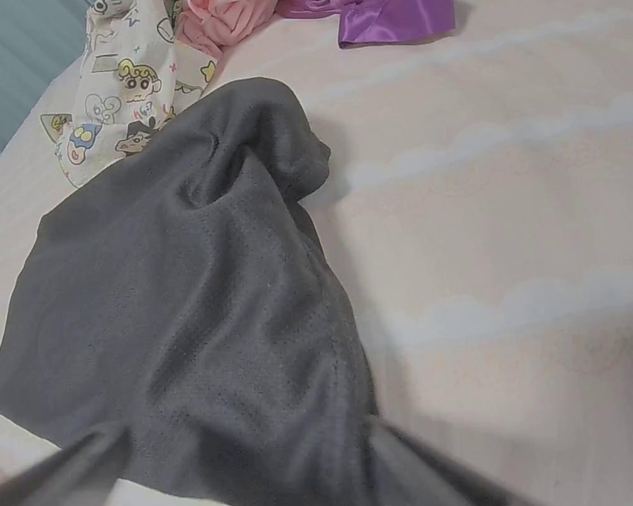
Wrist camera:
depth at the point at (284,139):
159 mm
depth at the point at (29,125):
784 mm
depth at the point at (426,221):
137 mm
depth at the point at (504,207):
127 mm
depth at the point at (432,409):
103 mm
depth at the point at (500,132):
143 mm
